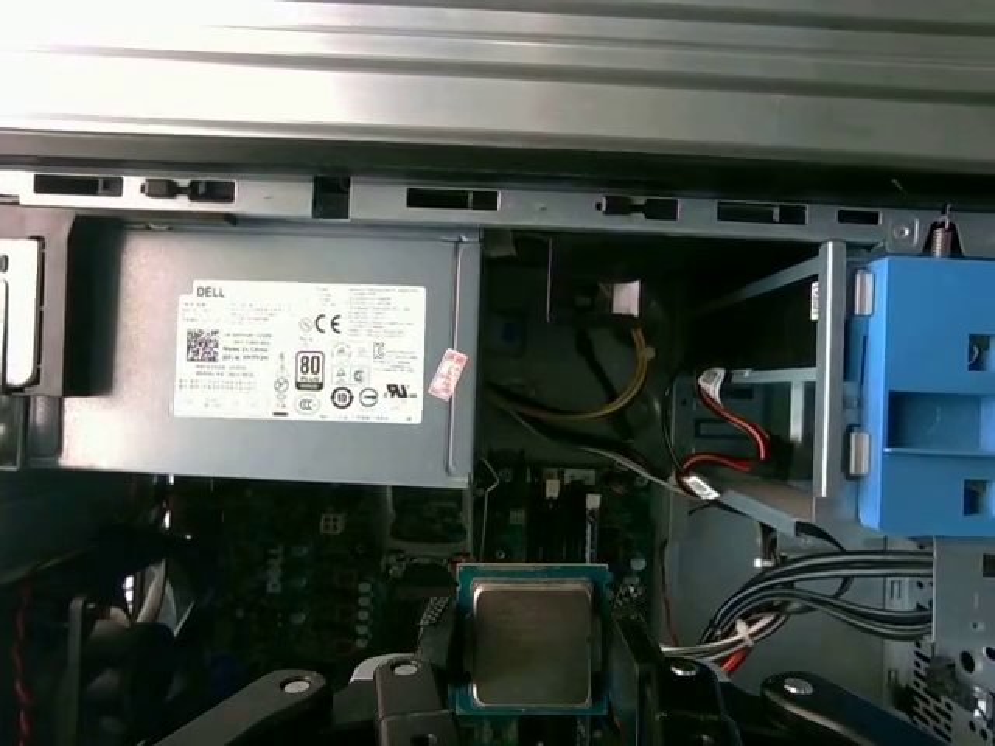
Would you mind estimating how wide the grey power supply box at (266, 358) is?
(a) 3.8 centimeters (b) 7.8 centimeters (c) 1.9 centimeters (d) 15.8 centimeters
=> (b) 7.8 centimeters
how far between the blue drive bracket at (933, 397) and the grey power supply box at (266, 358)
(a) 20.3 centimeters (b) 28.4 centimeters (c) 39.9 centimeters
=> (a) 20.3 centimeters
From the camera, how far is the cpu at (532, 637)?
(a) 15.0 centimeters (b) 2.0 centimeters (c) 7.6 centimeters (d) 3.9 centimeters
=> (a) 15.0 centimeters
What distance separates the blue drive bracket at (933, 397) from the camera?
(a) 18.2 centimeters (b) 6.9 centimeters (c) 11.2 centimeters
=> (a) 18.2 centimeters
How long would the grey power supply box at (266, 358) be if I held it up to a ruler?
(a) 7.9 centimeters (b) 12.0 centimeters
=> (b) 12.0 centimeters
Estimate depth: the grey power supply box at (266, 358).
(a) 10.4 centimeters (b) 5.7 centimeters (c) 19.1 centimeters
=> (c) 19.1 centimeters
